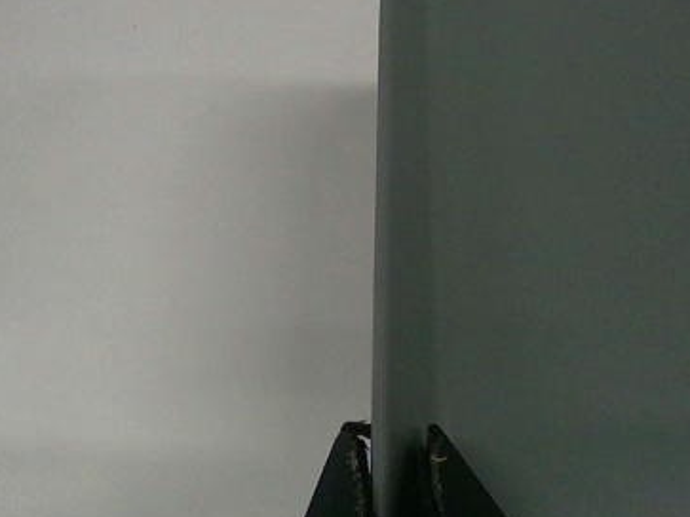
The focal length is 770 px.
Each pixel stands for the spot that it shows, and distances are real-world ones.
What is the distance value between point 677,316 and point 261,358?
11.2 cm

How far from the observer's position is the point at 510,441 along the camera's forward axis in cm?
10.6

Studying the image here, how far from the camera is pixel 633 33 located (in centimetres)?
14.1

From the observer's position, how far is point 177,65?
0.859ft

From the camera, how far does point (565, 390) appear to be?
0.359ft

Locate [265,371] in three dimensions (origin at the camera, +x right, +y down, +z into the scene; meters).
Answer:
(-0.021, 0.029, 0.196)

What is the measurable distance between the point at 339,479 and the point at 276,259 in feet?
0.45

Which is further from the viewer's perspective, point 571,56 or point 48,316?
point 48,316

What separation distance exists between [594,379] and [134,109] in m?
0.19

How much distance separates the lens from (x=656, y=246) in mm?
118

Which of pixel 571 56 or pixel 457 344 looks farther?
pixel 571 56

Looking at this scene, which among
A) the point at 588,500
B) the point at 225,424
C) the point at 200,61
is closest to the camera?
the point at 588,500

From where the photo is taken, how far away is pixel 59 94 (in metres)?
0.25

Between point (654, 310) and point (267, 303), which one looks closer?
point (654, 310)

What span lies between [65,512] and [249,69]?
0.15 m

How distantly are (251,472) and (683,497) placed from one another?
0.10 metres

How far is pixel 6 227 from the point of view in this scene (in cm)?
22.2

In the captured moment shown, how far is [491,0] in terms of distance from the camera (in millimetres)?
145

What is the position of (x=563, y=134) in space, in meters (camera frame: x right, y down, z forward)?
(0.036, -0.021, 0.131)

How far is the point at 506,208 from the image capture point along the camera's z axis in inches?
4.84

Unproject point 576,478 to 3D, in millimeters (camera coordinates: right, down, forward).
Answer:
(31, 30, 103)

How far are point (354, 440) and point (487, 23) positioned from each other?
88 mm

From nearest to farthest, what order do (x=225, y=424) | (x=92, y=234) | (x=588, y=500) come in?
1. (x=588, y=500)
2. (x=225, y=424)
3. (x=92, y=234)
